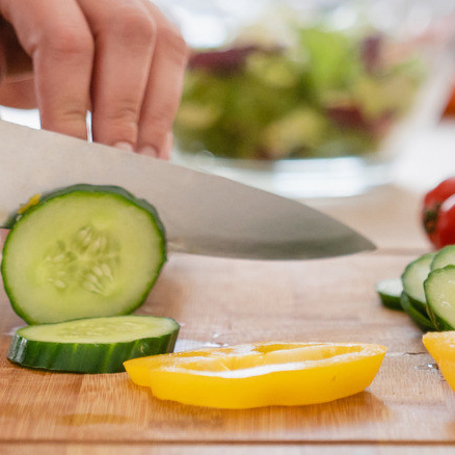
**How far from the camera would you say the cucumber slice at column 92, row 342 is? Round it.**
38cm

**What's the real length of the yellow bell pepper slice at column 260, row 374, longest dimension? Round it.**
7cm

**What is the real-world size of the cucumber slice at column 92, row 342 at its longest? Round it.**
5cm

